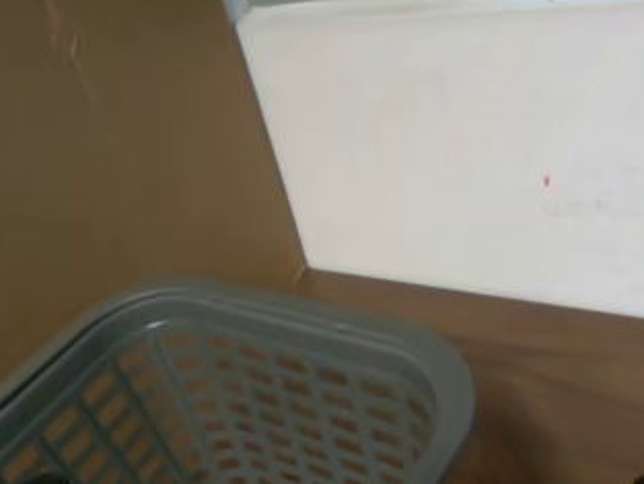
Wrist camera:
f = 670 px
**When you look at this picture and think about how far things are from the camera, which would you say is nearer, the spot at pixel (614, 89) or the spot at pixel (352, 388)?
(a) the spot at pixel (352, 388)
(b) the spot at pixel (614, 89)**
a

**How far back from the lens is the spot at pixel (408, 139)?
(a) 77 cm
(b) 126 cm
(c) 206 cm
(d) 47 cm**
a

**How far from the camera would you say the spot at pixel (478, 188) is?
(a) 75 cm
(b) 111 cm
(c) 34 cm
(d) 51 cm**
a

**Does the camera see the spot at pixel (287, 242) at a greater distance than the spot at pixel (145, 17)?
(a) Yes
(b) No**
a

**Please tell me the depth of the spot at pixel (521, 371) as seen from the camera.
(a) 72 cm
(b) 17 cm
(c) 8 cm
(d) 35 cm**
a

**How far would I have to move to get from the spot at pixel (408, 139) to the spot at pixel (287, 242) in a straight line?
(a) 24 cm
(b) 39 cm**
a

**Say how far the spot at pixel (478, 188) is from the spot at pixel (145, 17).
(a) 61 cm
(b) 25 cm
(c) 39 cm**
c

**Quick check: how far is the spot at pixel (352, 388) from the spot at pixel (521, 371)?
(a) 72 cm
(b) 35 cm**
b

